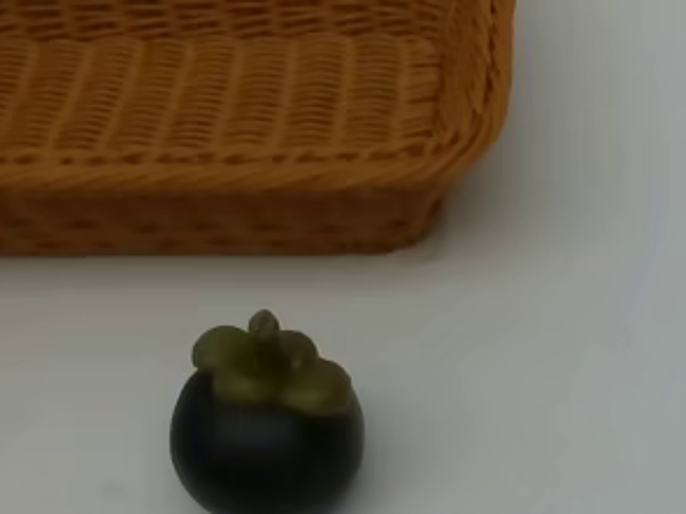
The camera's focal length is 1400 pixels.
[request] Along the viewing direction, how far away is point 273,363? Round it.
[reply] In this image, the depth of point 273,363 is roughly 44cm.
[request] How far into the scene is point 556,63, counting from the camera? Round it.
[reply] Relative to the camera, point 556,63 sits at a depth of 64cm.
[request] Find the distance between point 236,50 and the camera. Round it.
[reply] From the look of it, point 236,50 is 67cm from the camera.
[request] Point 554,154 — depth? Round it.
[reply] Point 554,154 lies at roughly 59cm from the camera.
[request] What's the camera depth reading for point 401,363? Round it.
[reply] Point 401,363 sits 51cm from the camera.
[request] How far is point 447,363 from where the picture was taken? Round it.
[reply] Point 447,363 lies at roughly 51cm from the camera.
